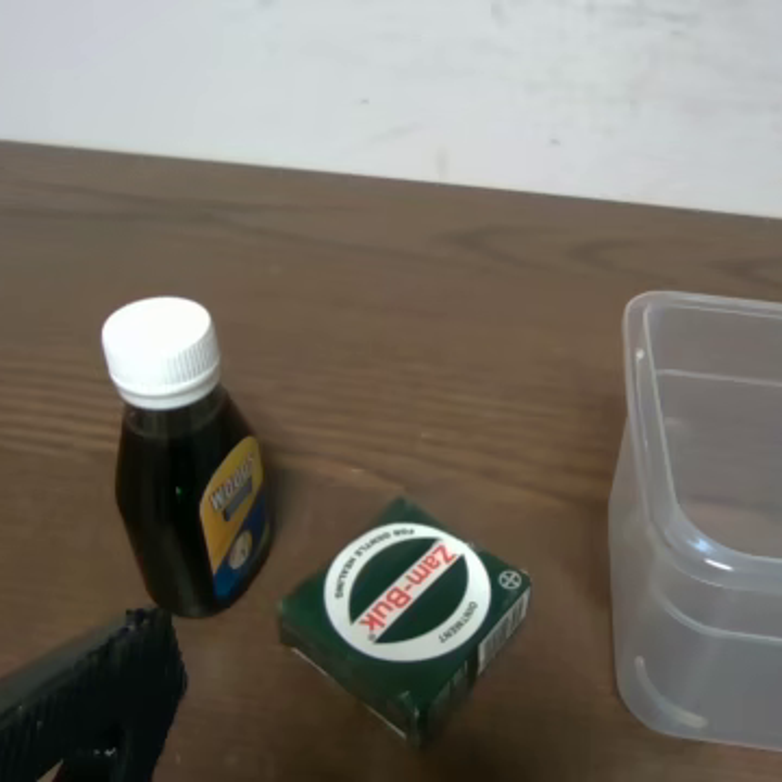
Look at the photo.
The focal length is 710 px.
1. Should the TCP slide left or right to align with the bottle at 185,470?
left
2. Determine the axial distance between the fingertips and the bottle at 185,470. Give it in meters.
around 0.11 meters
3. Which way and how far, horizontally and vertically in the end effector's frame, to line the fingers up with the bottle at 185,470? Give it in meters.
0.09 meters left, 0.04 meters down
